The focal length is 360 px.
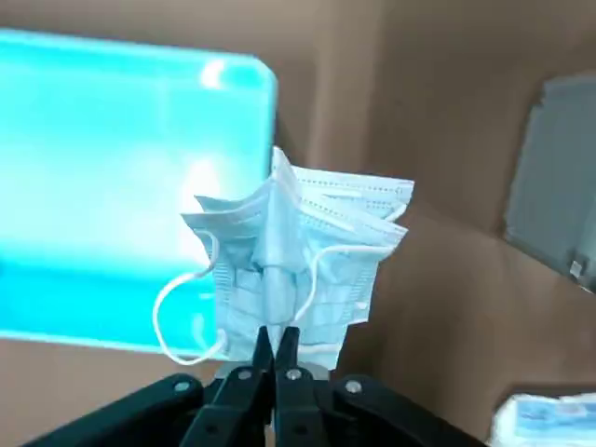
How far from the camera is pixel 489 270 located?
0.395m

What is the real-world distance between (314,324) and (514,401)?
0.390 meters

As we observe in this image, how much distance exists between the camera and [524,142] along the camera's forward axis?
35.5cm

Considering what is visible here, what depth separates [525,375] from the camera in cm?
42.9

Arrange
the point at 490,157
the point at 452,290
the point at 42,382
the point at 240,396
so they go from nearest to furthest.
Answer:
the point at 240,396 < the point at 490,157 < the point at 452,290 < the point at 42,382

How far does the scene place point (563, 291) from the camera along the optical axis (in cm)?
40.0

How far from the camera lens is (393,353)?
0.423 m

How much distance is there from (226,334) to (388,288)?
10.10 inches

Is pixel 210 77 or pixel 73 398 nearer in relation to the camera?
pixel 210 77

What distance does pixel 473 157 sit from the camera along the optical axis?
363mm

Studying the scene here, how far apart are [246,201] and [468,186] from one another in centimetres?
29.4

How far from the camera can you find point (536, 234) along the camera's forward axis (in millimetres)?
317

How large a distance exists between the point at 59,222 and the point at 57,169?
0.056 meters

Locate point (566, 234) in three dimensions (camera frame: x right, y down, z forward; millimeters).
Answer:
(208, 4, 278)

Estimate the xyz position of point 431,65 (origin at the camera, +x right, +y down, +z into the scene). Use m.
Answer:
(0.126, -0.155, 0.342)

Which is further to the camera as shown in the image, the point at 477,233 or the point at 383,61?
the point at 477,233

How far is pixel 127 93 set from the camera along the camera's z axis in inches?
13.82

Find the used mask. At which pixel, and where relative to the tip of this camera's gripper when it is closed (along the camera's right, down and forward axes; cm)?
[293, 251], offset (0.6, -4.0, 0.2)
